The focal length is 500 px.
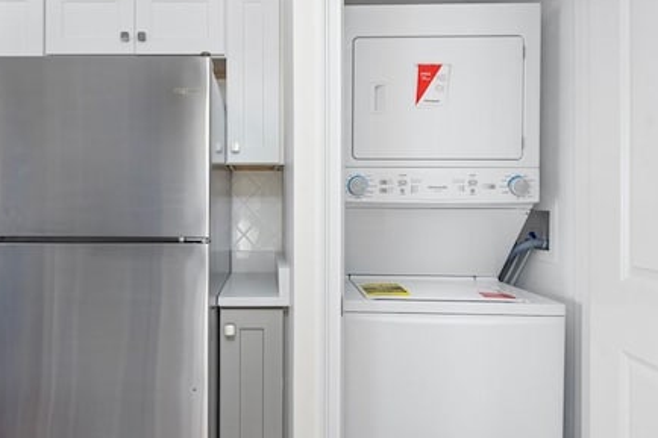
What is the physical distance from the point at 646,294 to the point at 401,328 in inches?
23.9

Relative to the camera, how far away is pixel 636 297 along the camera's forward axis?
48.1 inches

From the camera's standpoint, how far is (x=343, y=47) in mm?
1499

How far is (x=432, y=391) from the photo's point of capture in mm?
1526

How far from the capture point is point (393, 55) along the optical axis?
1638 mm

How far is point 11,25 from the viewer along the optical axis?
2.01m

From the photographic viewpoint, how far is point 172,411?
152 cm

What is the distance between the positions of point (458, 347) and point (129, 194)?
108 centimetres

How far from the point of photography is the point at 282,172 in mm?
2412

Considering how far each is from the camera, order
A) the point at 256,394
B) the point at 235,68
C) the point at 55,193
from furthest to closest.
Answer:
1. the point at 235,68
2. the point at 256,394
3. the point at 55,193

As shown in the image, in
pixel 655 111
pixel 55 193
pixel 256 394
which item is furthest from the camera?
pixel 256 394

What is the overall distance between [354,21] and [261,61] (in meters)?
0.66

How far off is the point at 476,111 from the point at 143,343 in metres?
1.28

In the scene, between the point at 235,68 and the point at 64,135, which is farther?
the point at 235,68

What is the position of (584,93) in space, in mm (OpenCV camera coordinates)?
(743, -371, 1574)

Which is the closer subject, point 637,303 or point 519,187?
point 637,303

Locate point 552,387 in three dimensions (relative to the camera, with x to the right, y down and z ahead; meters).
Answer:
(0.64, 0.49, 1.55)

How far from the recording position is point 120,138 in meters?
1.48

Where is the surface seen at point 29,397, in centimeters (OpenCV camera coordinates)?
(-93, 55, 147)

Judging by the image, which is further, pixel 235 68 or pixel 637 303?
pixel 235 68

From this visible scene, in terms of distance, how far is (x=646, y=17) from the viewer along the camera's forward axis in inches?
46.6

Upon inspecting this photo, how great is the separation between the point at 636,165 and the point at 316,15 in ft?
2.78

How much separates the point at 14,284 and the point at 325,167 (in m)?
1.01
